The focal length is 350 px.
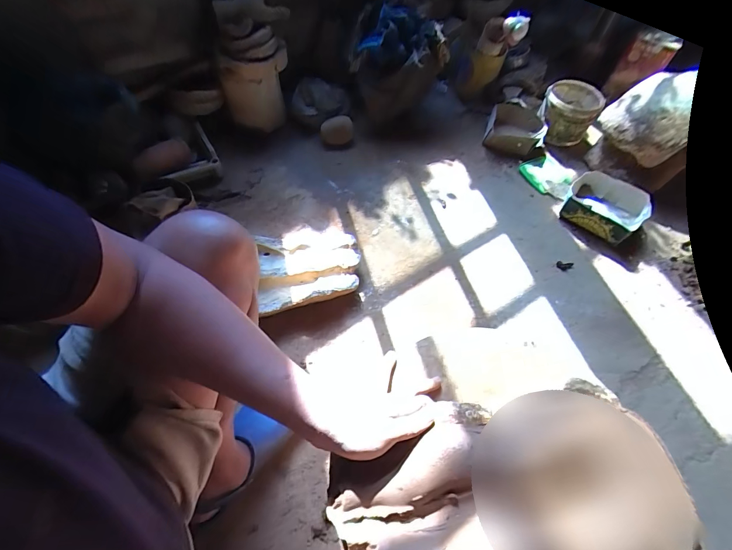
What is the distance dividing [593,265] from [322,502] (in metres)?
0.873

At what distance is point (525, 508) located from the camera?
0.358 m

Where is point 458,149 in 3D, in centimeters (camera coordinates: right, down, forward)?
(30.6, -41.6, 116.8)

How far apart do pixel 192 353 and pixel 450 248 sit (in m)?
0.762

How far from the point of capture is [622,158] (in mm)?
1031

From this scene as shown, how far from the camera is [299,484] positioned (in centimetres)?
65.9

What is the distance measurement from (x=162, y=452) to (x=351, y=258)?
568 mm

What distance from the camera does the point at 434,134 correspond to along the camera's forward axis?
1206 mm

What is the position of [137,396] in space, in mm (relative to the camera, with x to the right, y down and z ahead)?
(-239, 127, 368)

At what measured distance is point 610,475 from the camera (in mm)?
356

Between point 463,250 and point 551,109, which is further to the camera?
point 551,109

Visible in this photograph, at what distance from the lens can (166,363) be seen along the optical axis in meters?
0.347

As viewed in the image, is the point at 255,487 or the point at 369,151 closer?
the point at 255,487

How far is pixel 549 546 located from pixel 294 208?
0.895 metres

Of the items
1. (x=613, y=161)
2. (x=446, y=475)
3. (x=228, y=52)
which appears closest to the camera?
(x=446, y=475)

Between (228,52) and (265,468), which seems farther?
(228,52)

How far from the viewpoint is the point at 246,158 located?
1.178 metres

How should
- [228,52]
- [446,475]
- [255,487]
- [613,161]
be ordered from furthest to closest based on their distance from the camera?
[613,161] > [228,52] > [255,487] > [446,475]

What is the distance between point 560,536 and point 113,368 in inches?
18.79

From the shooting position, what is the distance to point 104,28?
3.003 feet

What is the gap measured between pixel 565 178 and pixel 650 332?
50.0 centimetres

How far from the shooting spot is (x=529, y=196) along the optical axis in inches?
42.24

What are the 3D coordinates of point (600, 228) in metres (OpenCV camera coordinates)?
(0.640, -0.127, 0.962)
